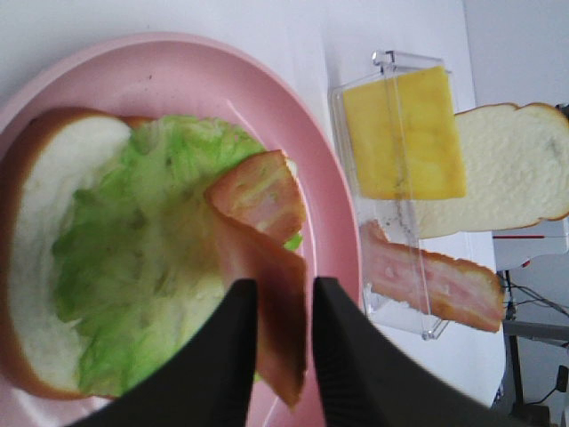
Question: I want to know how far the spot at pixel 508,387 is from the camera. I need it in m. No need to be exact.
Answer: The depth of the spot at pixel 508,387 is 3.53 meters.

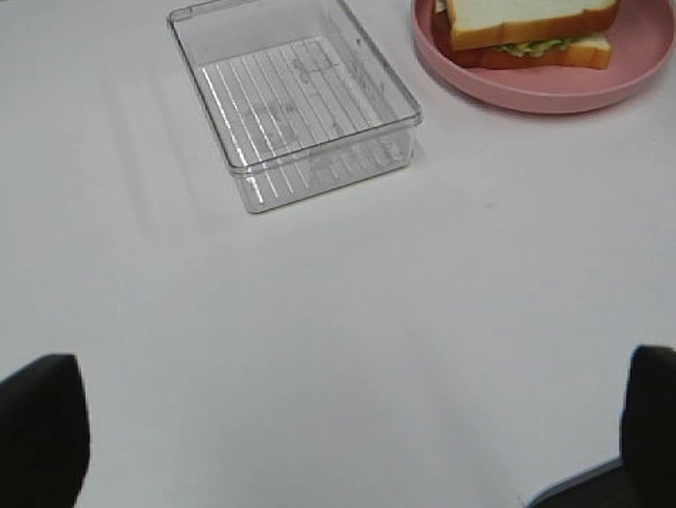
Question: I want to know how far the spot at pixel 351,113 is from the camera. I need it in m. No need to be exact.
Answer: The depth of the spot at pixel 351,113 is 0.53 meters.

